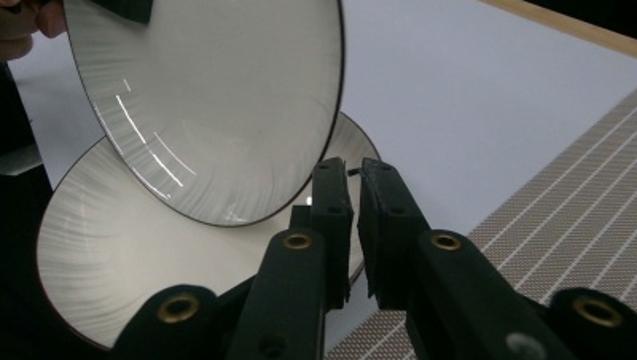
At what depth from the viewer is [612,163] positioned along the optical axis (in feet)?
0.805

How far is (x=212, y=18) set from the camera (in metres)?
0.180

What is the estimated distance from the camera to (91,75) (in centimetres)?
20.7

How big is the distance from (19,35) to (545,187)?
1.188ft

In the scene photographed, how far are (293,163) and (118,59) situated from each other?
0.130m

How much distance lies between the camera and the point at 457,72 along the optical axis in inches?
12.96

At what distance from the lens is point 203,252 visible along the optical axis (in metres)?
0.201

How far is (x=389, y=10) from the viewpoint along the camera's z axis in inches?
16.69

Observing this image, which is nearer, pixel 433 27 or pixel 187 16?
pixel 187 16

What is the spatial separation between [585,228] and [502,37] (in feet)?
0.830

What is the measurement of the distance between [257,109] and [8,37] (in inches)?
7.06

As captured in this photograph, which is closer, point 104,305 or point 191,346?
point 191,346

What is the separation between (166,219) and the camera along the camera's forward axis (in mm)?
216

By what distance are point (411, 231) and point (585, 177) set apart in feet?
0.764

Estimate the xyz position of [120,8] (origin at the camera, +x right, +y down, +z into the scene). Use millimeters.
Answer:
(-107, -92, 187)

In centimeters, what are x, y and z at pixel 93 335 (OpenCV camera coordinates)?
(-9.4, 6.5, 14.6)

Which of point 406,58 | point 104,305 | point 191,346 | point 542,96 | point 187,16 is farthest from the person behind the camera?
point 406,58

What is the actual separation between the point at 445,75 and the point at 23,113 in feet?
1.267

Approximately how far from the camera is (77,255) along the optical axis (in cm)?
17.9

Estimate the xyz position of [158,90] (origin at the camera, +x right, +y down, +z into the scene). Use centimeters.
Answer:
(-9.6, -5.4, 20.9)

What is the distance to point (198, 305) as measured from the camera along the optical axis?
5.7 centimetres

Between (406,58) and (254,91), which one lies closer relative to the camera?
(254,91)

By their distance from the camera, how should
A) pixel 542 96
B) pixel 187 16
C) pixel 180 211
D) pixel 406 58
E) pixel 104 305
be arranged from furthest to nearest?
pixel 406 58, pixel 542 96, pixel 180 211, pixel 187 16, pixel 104 305
